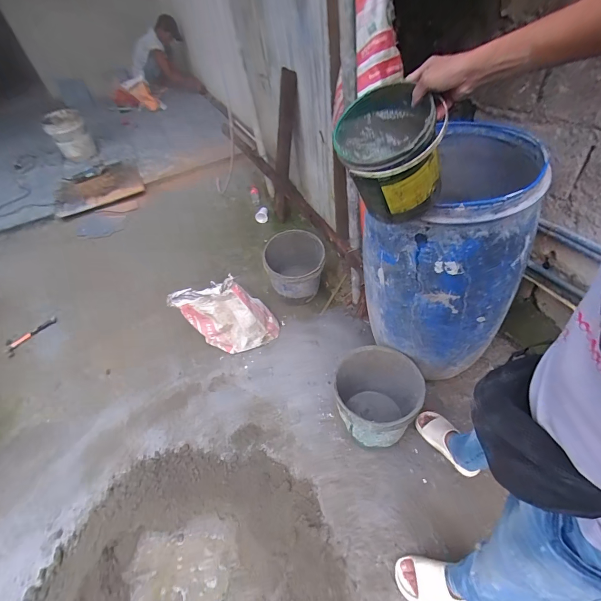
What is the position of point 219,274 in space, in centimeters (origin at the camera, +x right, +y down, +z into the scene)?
(-48.3, -15.5, 195.3)

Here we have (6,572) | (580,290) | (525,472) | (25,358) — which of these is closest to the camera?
(525,472)

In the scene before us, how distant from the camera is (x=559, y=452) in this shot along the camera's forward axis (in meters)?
0.389

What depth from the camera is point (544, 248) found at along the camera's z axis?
1.068 meters

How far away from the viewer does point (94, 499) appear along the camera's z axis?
4.170 ft

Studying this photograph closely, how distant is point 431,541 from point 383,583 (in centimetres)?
20.0

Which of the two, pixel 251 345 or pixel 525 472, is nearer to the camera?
pixel 525 472

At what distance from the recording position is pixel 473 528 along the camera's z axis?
1.075 meters

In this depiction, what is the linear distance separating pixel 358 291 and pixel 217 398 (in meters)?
0.848

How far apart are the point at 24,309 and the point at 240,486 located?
1.571 meters

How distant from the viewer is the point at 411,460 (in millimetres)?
1237

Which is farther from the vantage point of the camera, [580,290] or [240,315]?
[240,315]

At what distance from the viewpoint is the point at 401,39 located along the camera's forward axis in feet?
3.489

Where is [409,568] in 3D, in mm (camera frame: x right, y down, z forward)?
(333, 818, 996)

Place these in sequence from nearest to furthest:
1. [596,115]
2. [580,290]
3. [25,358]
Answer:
[596,115], [580,290], [25,358]

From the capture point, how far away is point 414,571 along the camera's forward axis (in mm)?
990

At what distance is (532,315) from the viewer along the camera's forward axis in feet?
4.131

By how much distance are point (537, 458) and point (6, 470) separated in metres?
1.912

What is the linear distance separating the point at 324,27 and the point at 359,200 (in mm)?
567

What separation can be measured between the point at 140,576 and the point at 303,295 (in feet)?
4.066

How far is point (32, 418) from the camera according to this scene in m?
1.538

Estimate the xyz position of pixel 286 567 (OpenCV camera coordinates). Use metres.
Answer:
(-0.043, 0.815, 0.997)

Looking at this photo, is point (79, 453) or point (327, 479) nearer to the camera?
point (327, 479)
